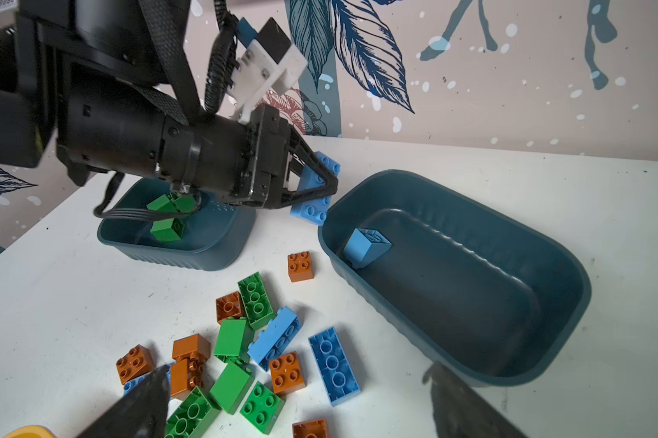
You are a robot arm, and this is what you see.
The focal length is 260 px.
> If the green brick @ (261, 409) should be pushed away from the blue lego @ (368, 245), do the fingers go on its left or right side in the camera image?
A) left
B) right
B
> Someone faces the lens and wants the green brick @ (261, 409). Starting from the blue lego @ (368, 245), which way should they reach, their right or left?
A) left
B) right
B
